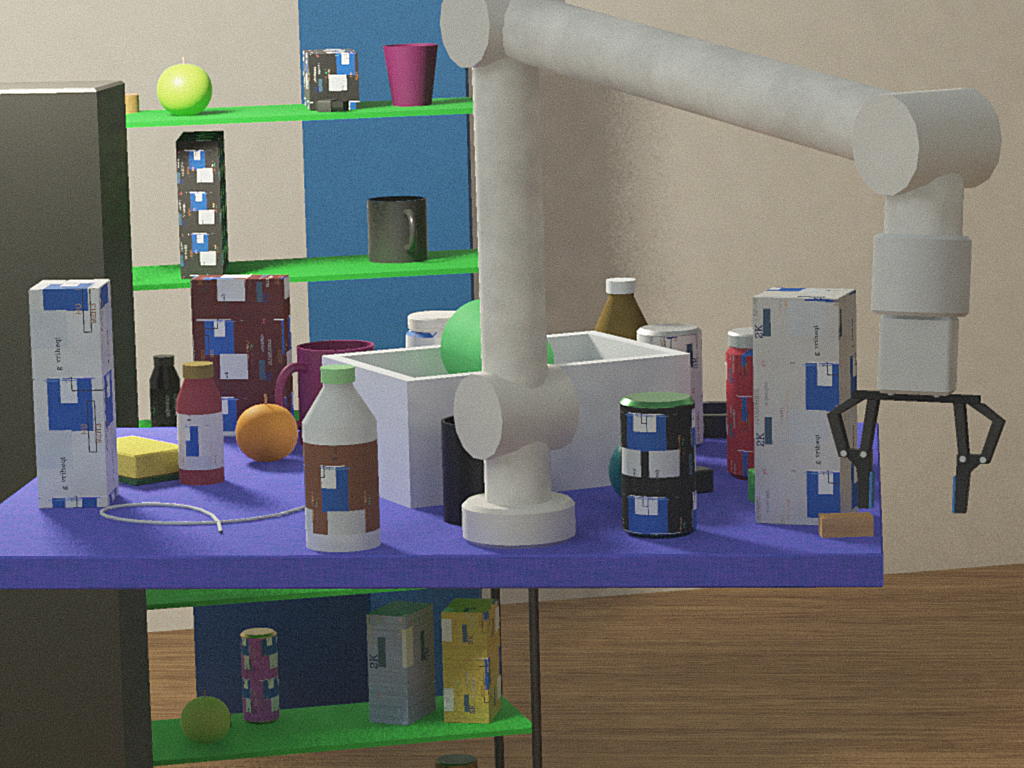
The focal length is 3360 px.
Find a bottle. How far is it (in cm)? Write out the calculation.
Position in the image: (200, 426)
Edge pixels: (197, 361), (202, 484)
Size in pixels = sqrt((202 - 197)**2 + (484 - 361)**2) = 123 px
Actual size ~ 12.0 cm
Depth = focal length * actual size / size in pixels = 3360 * 12.0 / 123 = 327.8 cm
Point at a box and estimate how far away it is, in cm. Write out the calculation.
Position in the image: (243, 338)
Edge pixels: (239, 275), (244, 411)
Size in pixels = sqrt((244 - 239)**2 + (411 - 275)**2) = 136 px
Actual size ~ 14.4 cm
Depth = focal length * actual size / size in pixels = 3360 * 14.4 / 136 = 355.8 cm
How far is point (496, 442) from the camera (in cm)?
291.3
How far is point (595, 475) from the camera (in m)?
3.211
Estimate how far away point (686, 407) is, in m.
2.946
